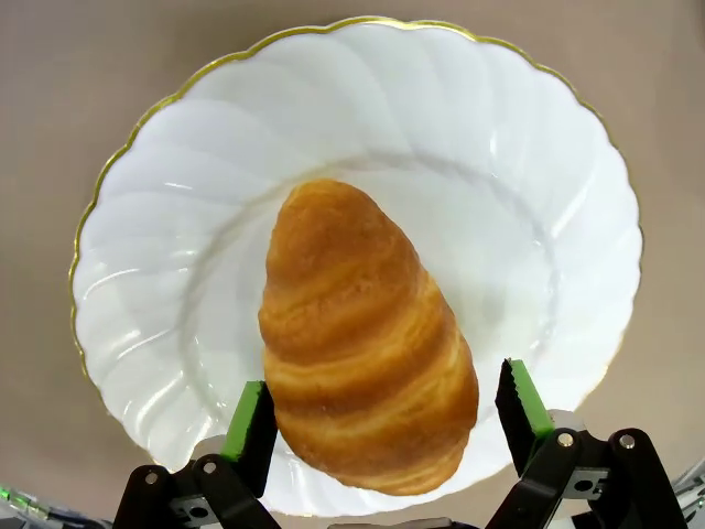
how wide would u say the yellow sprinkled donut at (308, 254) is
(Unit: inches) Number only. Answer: Can't see any yellow sprinkled donut
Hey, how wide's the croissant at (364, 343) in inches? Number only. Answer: 2.4
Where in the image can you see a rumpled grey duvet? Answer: Not in this picture
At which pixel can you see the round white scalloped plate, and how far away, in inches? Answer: (496, 165), 4.4 inches
